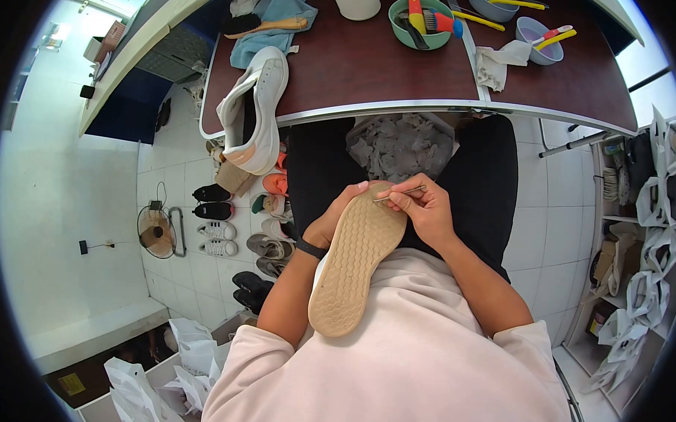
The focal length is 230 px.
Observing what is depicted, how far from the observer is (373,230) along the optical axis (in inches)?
13.33

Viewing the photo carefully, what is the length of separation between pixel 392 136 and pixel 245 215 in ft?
2.679

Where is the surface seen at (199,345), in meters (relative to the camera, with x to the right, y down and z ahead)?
(-0.481, 0.471, 0.579)

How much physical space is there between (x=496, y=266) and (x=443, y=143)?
44.3 cm

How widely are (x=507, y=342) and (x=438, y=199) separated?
0.259m

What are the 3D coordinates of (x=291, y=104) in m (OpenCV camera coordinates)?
(-0.086, -0.193, 0.376)

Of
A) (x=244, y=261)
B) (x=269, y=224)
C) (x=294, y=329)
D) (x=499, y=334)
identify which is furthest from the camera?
(x=244, y=261)

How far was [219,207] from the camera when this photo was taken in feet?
3.520

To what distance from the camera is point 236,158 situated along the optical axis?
30.8cm

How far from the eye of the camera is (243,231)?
3.706 feet

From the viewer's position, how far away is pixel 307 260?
1.235ft

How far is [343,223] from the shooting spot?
13.10 inches

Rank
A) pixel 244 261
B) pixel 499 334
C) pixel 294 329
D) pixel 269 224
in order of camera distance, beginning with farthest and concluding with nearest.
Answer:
1. pixel 244 261
2. pixel 269 224
3. pixel 294 329
4. pixel 499 334

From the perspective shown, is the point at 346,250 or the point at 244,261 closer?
the point at 346,250

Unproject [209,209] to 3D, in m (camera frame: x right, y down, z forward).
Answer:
(-0.686, -0.001, 1.079)

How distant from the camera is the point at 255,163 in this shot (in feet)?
1.121

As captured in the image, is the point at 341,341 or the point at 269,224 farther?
the point at 269,224

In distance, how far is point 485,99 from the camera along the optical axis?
285 mm

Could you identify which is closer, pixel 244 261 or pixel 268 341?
pixel 268 341

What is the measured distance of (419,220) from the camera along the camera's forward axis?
1.039ft

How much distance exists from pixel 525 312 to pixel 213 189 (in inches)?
50.58

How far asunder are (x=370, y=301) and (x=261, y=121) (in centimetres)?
31.5

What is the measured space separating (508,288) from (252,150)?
1.510 feet
